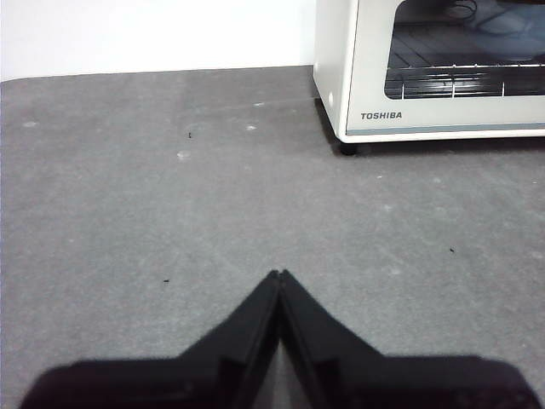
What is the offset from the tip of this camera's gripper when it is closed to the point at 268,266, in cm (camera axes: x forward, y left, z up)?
(16.3, 0.9, -1.6)

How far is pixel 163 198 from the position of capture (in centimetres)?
35.6

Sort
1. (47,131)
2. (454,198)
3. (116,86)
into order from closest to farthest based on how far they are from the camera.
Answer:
1. (454,198)
2. (47,131)
3. (116,86)

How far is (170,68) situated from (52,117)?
223 mm

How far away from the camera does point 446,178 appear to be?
15.02 inches

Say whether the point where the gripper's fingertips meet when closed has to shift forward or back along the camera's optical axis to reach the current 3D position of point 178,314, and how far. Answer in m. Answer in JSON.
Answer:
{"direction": "forward", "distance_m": 0.128}

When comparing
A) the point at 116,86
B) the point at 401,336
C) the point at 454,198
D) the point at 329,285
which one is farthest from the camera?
the point at 116,86

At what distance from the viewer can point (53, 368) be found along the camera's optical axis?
22.2cm

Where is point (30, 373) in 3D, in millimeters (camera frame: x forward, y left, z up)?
(219, 141, -96)

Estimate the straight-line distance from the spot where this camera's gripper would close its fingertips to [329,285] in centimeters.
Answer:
15.3

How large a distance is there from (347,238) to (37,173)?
316mm

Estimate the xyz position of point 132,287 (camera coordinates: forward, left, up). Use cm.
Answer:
(27.0, 10.2, -5.7)

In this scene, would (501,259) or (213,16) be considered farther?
(213,16)

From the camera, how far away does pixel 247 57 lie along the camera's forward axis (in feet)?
2.190

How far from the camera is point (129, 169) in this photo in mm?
400

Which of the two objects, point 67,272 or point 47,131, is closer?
point 67,272

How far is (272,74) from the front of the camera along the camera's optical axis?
2.124 ft

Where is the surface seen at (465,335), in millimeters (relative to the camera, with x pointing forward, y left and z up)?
(237, -114, -80)

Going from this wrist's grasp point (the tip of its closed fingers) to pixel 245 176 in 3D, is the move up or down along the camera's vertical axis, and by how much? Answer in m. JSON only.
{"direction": "up", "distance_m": 0.058}

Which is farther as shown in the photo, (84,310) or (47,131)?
(47,131)

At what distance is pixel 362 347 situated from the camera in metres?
0.082

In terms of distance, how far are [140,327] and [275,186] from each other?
18.1 cm

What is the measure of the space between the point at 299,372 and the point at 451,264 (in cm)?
23.3

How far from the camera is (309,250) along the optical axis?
29.9 cm

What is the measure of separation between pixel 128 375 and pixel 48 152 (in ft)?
1.486

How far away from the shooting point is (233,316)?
9.7 cm

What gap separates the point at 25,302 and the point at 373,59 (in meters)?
0.335
